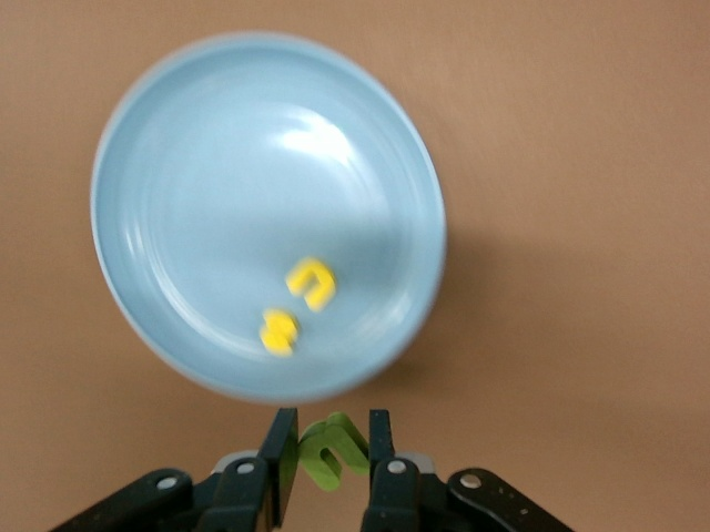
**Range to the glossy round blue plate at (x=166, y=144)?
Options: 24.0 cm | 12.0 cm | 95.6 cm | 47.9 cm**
24.0 cm

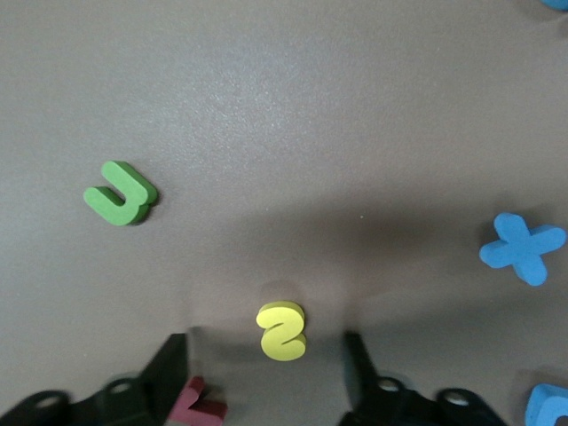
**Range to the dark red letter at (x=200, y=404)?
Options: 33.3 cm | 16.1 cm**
16.1 cm

